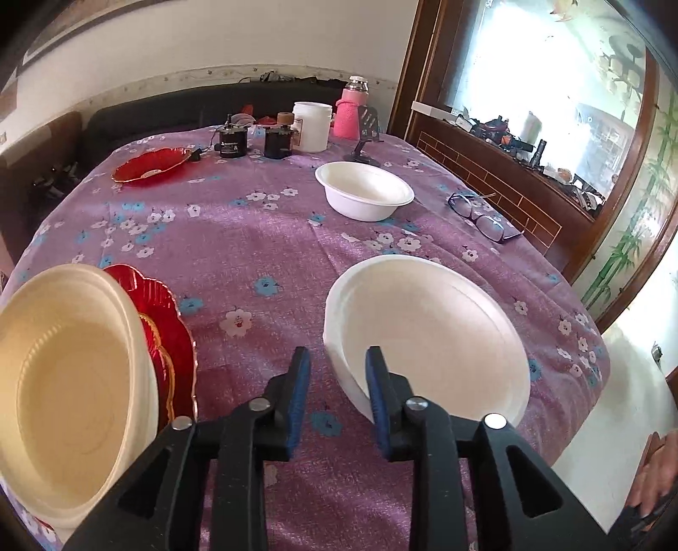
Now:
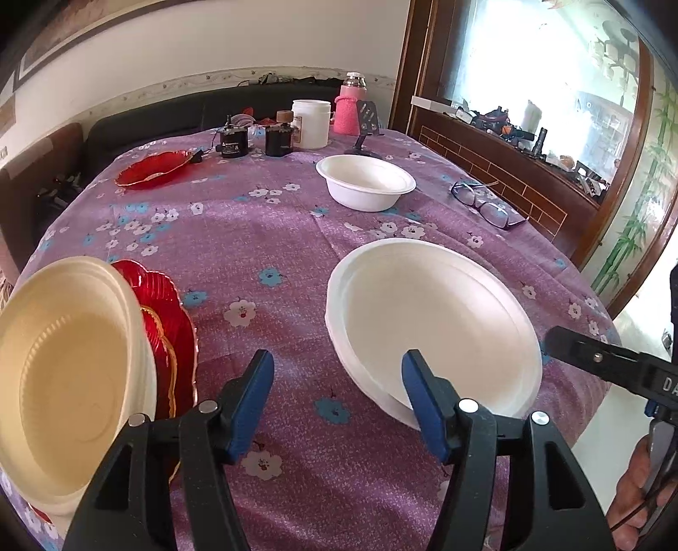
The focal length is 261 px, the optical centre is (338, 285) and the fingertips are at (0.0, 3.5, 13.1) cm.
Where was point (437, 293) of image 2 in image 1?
[431, 310]
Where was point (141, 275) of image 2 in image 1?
[137, 279]
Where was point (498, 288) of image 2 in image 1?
[489, 304]
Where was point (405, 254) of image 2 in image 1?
[403, 270]
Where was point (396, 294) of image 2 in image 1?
[391, 311]
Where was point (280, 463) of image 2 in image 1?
[275, 473]
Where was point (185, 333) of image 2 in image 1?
[183, 343]
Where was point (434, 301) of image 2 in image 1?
[428, 318]
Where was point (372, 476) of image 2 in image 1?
[364, 487]
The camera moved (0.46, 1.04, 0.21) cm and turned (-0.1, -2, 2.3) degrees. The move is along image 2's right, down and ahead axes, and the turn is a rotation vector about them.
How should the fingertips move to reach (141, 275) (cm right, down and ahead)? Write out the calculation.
Same point in image 1: (137, 279)
Lens distortion: too large to triangulate
Depth by eye ~ 15.1 cm
Right of the camera ~ -14.4 cm
Down from the camera ~ -0.8 cm
From the fingertips = (right, down, depth) - fingertips = (-14.4, -0.8, 15.1) - (0.0, 3.5, 13.1) = (-14.4, -4.3, 2.0) cm
Between the fingers? no
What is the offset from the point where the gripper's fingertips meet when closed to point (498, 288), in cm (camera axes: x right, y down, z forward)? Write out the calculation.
Same point in image 1: (489, 304)
Lens distortion: too large to triangulate
Depth by eye ~ 17.8 cm
Right of the camera ~ 12.6 cm
Down from the camera ~ 0.2 cm
From the fingertips = (right, down, depth) - fingertips = (12.6, 0.2, 17.8) - (0.0, 3.5, 13.1) = (12.6, -3.3, 4.7) cm
Between the fingers? no
